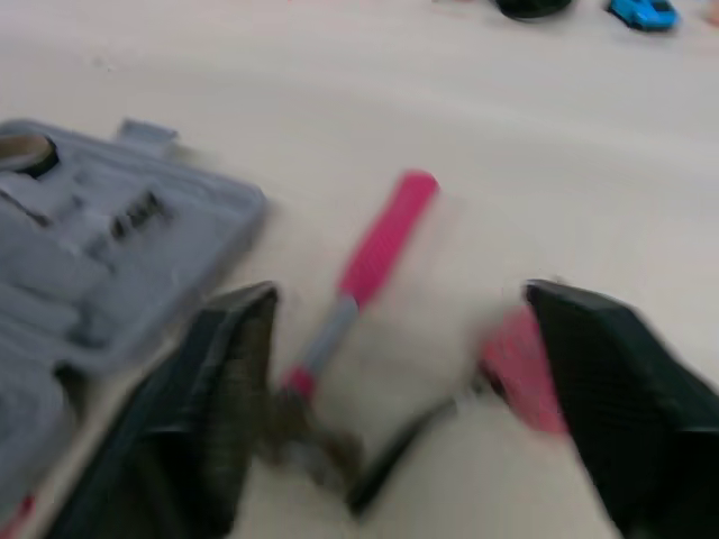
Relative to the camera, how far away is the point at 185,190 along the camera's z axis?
0.265 m

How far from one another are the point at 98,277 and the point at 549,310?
21.5 cm

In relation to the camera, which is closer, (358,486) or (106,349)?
(358,486)

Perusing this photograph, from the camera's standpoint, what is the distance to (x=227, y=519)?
0.068 m

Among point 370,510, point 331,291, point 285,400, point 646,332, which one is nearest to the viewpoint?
point 646,332

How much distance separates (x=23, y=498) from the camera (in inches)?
5.80

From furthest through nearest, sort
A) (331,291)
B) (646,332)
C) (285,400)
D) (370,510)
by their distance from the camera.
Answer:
1. (331,291)
2. (285,400)
3. (370,510)
4. (646,332)

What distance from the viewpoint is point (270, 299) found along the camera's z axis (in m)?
0.097

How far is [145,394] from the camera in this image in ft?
0.203

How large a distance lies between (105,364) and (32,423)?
0.030m

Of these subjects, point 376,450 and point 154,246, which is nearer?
point 376,450

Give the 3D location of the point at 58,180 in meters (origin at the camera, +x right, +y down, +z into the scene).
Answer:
(-0.178, -0.054, 0.257)

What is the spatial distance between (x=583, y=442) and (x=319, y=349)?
0.133m

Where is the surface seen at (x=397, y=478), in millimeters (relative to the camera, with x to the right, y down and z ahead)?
(13, 73, 153)

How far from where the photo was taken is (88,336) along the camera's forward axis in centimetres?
19.0

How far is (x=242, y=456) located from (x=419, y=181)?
8.25 inches

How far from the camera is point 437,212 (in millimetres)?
263

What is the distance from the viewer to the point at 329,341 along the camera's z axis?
0.658 feet

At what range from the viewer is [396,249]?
0.227m

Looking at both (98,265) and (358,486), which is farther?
(98,265)

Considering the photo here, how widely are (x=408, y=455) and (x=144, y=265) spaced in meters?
0.163

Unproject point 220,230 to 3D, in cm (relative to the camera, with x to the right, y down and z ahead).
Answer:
(-7.8, -2.3, 24.6)

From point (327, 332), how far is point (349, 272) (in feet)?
0.106
